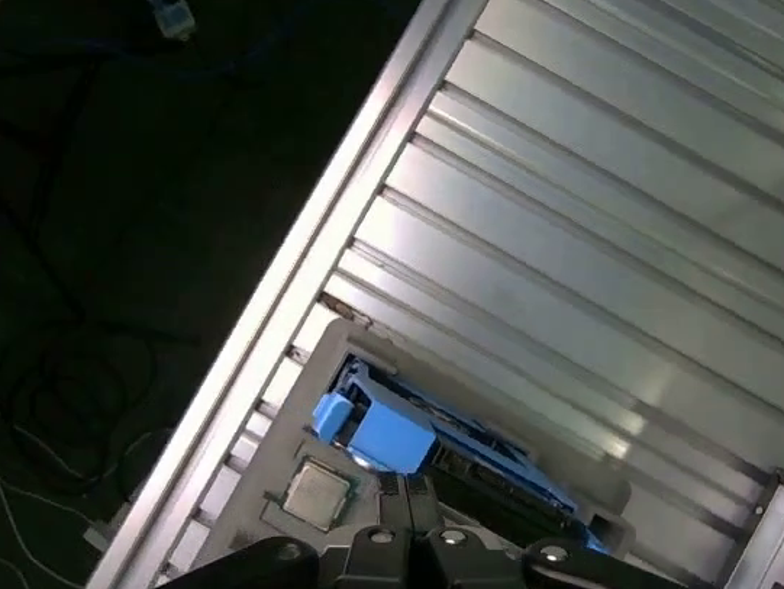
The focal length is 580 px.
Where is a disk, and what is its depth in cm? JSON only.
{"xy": [394, 434], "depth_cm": 20.8}
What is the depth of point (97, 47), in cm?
121.1
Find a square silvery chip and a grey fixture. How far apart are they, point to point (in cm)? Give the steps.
Square silvery chip: pixel (315, 492), depth ≈ 34.3 cm
Grey fixture: pixel (263, 501), depth ≈ 34.6 cm
Gap in the image plane ≈ 3.2 cm
Depth gap = 34.6 − 34.3 = 0.3 cm
Total distance = √(gap in the image plane² + depth gap²) = √(3.2² + 0.3²) = 3.2 cm
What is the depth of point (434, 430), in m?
0.21
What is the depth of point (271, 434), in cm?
35.8
